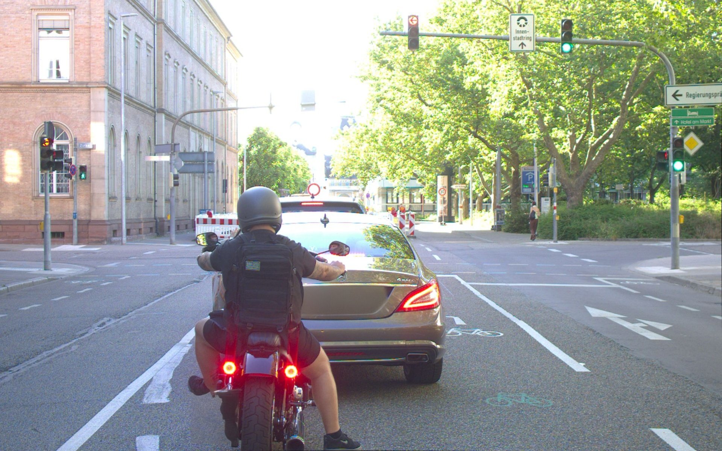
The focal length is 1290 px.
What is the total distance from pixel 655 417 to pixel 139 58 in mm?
46627

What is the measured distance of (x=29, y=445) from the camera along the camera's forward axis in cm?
829

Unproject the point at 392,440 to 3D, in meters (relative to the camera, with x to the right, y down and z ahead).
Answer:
(0.22, 1.40, 8.26)

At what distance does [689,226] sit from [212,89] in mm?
34762

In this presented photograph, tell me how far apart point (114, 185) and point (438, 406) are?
131 ft

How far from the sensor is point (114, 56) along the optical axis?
4824 centimetres

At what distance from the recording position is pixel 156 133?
57865 mm

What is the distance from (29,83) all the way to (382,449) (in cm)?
4253

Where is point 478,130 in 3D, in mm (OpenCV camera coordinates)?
(7060, -5297, 75680)

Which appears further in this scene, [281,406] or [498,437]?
[498,437]

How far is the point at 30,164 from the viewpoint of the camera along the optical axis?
48.4 meters

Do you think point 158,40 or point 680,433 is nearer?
point 680,433

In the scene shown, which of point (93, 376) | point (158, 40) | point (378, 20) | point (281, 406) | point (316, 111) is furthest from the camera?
point (378, 20)

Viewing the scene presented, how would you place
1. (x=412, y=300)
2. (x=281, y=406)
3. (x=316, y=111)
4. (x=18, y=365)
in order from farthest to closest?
(x=316, y=111) → (x=18, y=365) → (x=412, y=300) → (x=281, y=406)

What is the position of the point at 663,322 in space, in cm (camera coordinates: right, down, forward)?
(405, 134, 1714)

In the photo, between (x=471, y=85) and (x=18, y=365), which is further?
(x=471, y=85)

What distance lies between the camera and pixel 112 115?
48.3m

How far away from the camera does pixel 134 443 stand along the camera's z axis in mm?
8313

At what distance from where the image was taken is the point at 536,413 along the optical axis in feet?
31.3

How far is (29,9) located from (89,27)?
2.36 m

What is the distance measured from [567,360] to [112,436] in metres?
5.56

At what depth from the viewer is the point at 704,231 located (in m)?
51.8

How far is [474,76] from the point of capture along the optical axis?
228 ft
